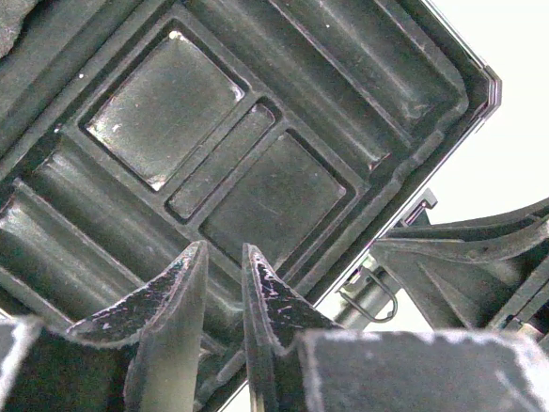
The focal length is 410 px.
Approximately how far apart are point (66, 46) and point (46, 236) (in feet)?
0.404

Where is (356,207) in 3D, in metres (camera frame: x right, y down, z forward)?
(0.056, 0.001, 0.284)

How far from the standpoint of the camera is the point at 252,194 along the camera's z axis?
0.290 m

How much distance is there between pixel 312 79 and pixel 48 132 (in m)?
0.175

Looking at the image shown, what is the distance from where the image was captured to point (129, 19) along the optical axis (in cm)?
23.1

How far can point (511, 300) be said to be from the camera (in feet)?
0.595

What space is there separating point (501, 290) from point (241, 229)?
0.531 ft

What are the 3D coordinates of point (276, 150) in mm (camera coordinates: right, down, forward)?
(1, -39, 290)

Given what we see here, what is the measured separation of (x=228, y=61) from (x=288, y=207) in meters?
0.109

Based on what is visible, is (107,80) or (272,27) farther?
(272,27)

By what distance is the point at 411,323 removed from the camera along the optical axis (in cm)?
33.8

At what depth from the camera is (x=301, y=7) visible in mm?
277

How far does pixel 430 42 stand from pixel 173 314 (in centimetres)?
26.4

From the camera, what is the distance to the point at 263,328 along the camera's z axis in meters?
0.073

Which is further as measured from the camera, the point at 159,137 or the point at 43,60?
the point at 159,137

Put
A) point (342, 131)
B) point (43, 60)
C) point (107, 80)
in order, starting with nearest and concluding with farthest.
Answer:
point (43, 60) < point (107, 80) < point (342, 131)

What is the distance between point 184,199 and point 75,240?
0.248 ft

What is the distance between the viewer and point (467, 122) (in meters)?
0.277

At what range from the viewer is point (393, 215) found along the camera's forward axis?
0.269 m

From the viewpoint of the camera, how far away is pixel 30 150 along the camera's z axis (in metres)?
0.231

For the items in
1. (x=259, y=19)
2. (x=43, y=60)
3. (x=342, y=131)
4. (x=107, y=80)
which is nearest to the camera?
(x=43, y=60)

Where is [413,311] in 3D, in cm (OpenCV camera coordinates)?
(11.1, 8.5, 33.8)

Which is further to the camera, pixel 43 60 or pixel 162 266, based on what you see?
pixel 162 266
